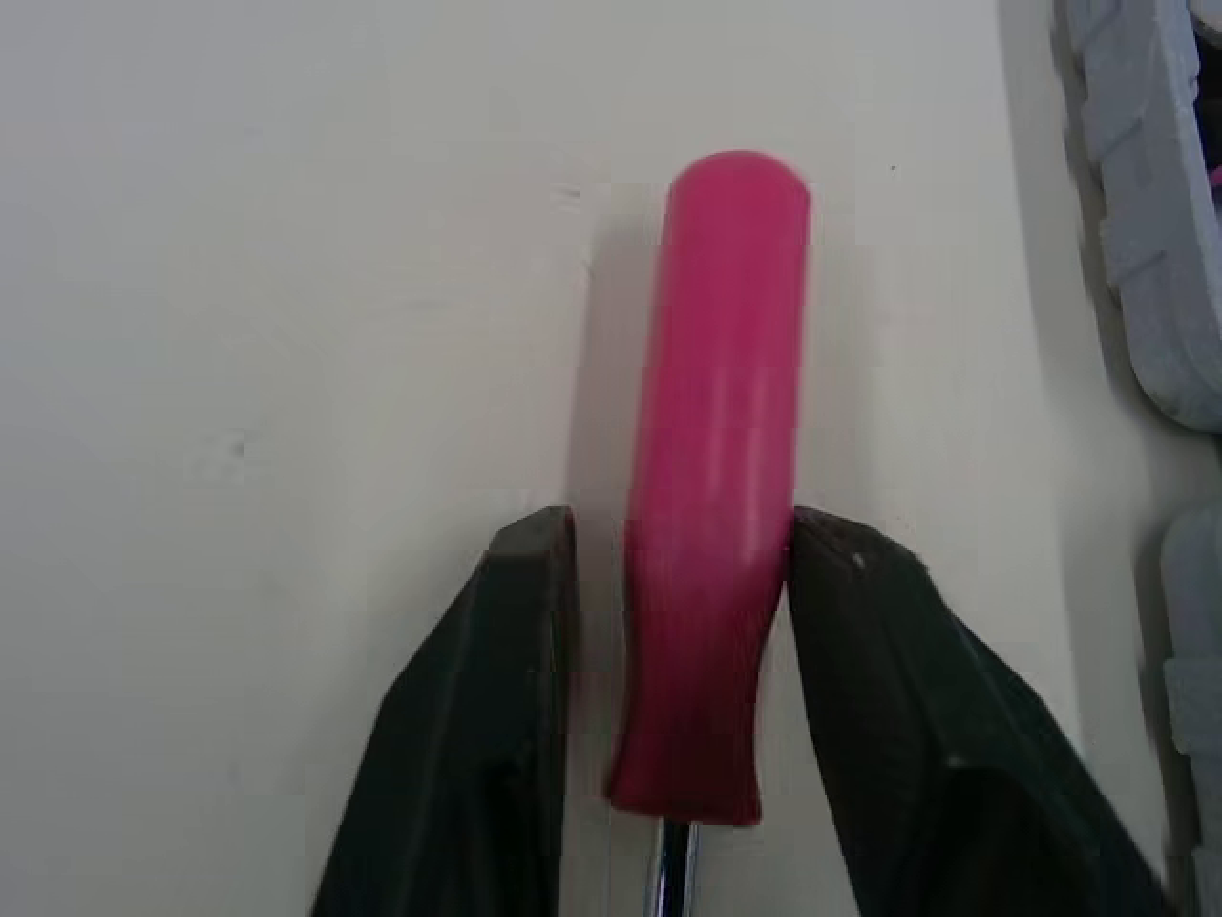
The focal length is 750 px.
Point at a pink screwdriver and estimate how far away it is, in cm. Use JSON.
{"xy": [711, 505], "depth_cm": 8.8}
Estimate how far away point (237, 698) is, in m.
0.09
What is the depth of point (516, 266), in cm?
11.4
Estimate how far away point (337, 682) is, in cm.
9.3
